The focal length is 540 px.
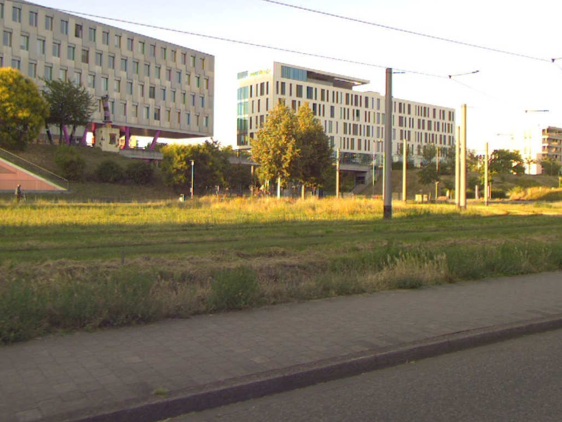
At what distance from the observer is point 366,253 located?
413 inches

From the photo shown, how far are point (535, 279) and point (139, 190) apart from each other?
54.5m

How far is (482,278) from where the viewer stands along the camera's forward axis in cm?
873

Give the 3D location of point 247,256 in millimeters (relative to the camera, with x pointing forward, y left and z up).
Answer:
(10190, 643, -813)

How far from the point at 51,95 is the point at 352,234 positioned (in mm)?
62454

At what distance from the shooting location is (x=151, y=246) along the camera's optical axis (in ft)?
33.5

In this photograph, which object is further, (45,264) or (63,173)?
(63,173)

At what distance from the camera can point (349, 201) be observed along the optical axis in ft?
99.7

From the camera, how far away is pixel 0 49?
71383mm

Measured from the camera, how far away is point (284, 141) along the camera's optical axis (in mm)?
51682

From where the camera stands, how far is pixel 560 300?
298 inches

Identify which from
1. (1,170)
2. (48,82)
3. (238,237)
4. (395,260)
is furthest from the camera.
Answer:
(48,82)

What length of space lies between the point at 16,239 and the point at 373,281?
7.37m

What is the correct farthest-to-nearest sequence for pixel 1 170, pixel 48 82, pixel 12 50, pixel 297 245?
pixel 12 50
pixel 48 82
pixel 1 170
pixel 297 245

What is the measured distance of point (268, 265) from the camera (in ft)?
30.5

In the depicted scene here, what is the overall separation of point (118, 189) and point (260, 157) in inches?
683

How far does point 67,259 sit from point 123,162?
60.2 metres

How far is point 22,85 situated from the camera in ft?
187

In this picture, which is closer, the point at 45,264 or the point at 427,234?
the point at 45,264

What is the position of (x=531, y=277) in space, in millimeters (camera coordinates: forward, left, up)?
(9171, -3858, -970)

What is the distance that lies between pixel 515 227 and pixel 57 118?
63392 mm

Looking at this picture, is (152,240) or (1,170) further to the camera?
(1,170)

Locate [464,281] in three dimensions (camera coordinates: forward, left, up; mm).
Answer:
(8609, -2687, -981)
